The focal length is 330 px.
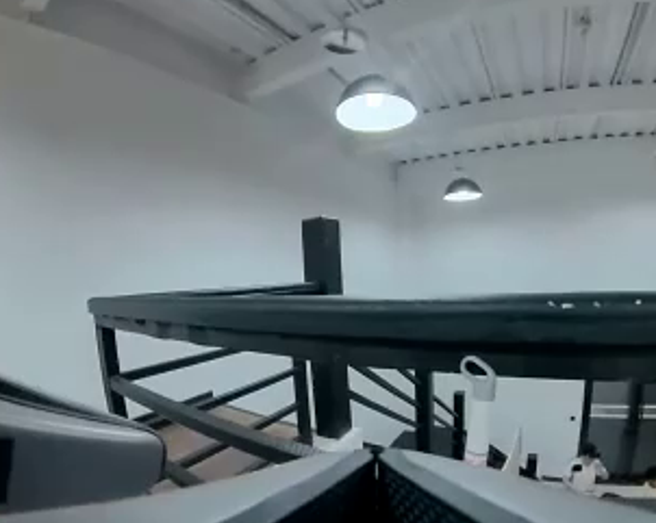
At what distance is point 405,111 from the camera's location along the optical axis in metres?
1.952

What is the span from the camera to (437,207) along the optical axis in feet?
18.006

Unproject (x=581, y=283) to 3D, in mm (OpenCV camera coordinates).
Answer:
(3874, 279, 4133)

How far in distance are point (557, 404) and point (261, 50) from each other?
236.92 inches

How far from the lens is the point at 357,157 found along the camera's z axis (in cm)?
461.6

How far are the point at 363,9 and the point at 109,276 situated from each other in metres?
2.619

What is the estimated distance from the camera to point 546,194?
448.3 centimetres

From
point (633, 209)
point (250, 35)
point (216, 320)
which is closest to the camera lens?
point (216, 320)

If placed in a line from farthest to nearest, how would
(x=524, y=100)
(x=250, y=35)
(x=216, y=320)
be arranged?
1. (x=524, y=100)
2. (x=250, y=35)
3. (x=216, y=320)

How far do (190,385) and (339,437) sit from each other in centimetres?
139.9

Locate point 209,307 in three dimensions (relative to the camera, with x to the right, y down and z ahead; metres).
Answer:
(-0.186, 0.069, 0.508)

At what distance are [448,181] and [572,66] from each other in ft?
9.672

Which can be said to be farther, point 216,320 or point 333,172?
point 333,172

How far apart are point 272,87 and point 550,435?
6035mm

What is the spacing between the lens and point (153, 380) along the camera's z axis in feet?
7.258

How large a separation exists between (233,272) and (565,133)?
16.606 ft

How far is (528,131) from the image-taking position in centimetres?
424.4

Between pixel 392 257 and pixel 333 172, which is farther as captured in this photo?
pixel 392 257

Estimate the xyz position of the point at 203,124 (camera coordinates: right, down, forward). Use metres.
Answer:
(-1.043, -1.124, 2.621)

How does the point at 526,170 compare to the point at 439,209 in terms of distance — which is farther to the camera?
the point at 439,209

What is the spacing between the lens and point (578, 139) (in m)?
4.180

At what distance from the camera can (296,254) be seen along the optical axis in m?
3.538

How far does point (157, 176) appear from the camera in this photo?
231.8 centimetres
